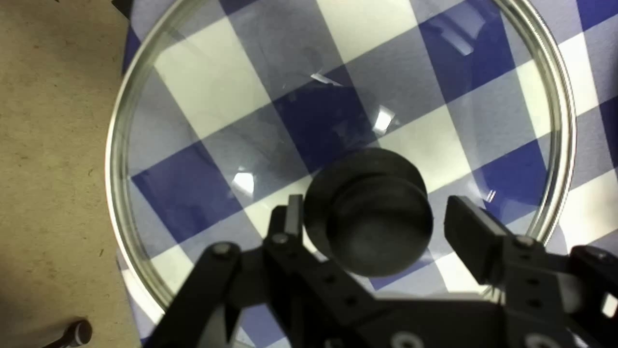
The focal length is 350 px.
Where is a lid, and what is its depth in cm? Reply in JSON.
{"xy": [273, 85], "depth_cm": 17.6}
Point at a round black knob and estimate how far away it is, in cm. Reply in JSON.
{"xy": [368, 210], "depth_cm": 14.4}
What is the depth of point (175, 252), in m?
0.198
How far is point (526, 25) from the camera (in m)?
0.183
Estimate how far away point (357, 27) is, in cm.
17.3
